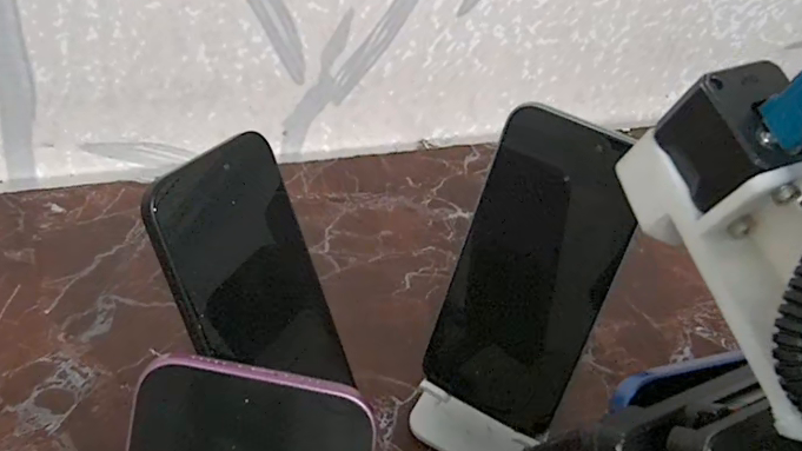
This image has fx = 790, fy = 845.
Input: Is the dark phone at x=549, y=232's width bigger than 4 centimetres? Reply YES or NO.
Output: YES
